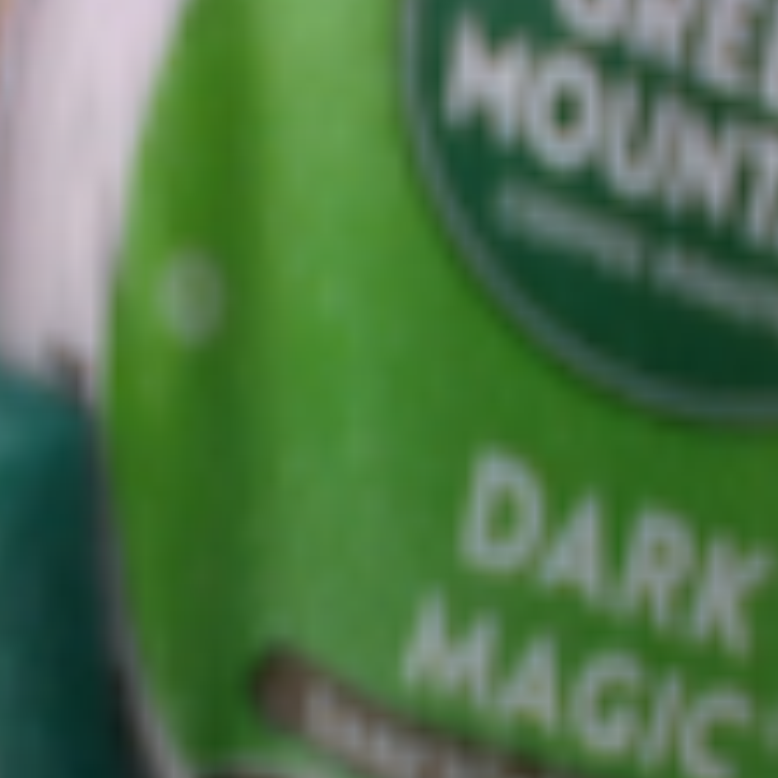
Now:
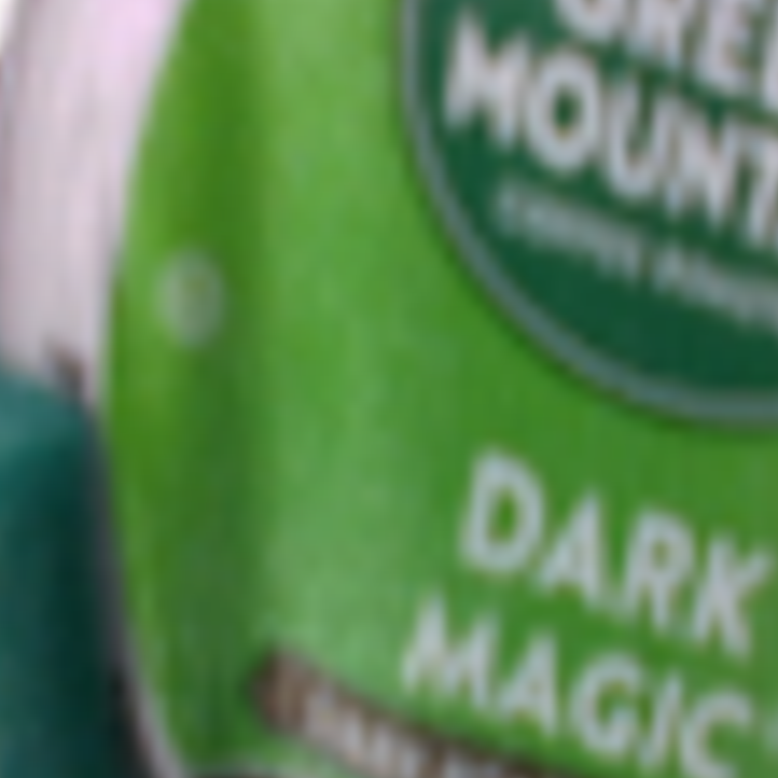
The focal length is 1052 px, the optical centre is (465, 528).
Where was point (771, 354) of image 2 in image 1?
moved
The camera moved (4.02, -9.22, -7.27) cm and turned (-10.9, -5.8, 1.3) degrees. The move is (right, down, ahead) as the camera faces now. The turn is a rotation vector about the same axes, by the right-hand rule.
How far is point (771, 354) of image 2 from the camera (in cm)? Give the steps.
Same point in image 1: it moved, so can't triangulate
Estimated depth: about 20.1 cm
